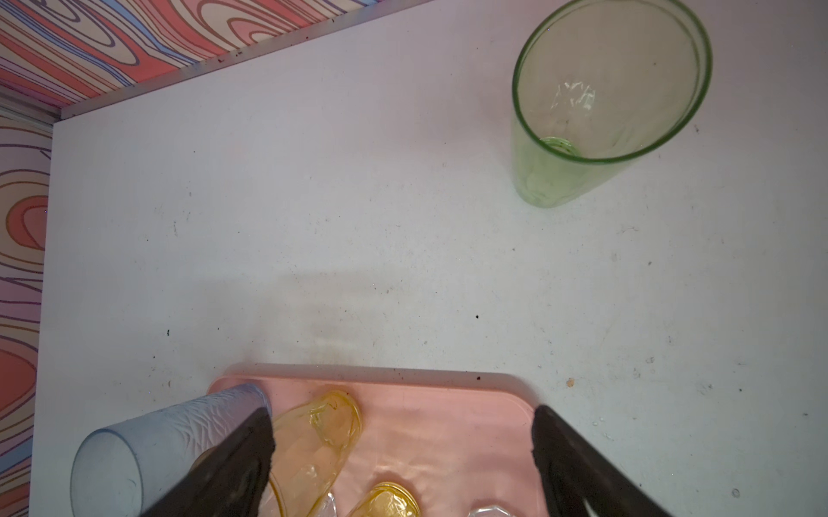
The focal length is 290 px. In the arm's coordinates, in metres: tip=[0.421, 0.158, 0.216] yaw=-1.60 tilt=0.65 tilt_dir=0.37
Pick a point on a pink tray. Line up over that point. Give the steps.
Pink tray: at (446, 440)
Where the gripper would land: (459, 340)
Offset right in the image: about -0.013 m
Offset up in the image: about -0.089 m
Image right, in the arm's axes = (cos(yaw), sin(yaw)) = (cos(-1.60), sin(-1.60)) = (-0.029, -1.000)
Image up, in the arm's axes = (-sin(yaw), cos(yaw)) = (1.000, -0.029)
Move = offset right * image right + offset up * image up = -0.013 * (-0.029, -1.000) + (-0.089) * (1.000, -0.029) = (-0.089, 0.016) m
Target = tip + move = (0.421, 0.158) + (-0.089, 0.016) = (0.332, 0.174) m
Length of the move = sqrt((-0.089)^2 + 0.016^2) = 0.090 m
Lined up before the move (within 0.02 m)? 0.090 >= 0.02, so no
